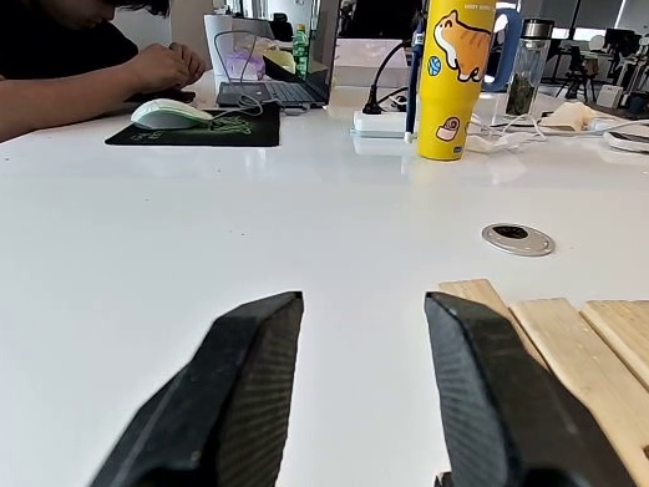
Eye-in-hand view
Query: How much distance separates the camera from the surface at 563,316?
A. 39.1 cm
B. 18.4 cm
Result: B. 18.4 cm
Query: Length of the straight line joining the surface at 526,101 and the surface at 272,450?
A. 95.8 cm
B. 39.4 cm
C. 149.4 cm
D. 61.4 cm
Result: A. 95.8 cm
Query: How far from the camera would you say the surface at 421,152 is?
A. 36.5 cm
B. 55.6 cm
Result: B. 55.6 cm
Query: Tell me the distance from the camera to the surface at 526,101.
A. 83.4 cm
B. 15.6 cm
C. 27.3 cm
D. 47.7 cm
Result: A. 83.4 cm
